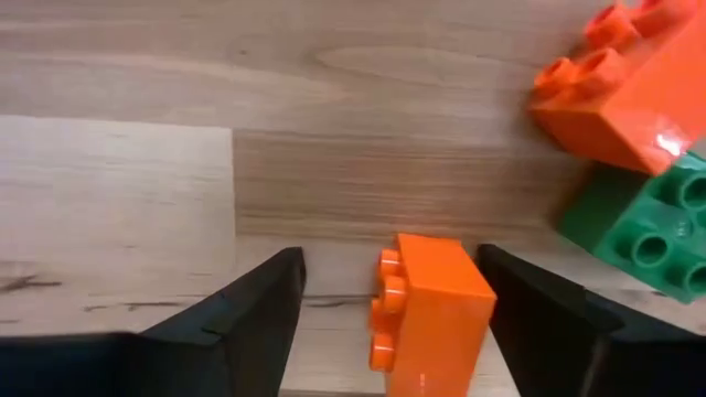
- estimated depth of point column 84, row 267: 11 centimeters
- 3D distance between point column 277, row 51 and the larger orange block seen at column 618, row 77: 8 centimeters
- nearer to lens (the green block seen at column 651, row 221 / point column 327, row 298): the green block seen at column 651, row 221
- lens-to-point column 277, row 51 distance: 9 centimeters
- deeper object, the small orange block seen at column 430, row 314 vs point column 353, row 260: point column 353, row 260
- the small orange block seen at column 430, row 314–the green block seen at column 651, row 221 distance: 6 centimeters
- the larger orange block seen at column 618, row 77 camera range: 7 centimeters
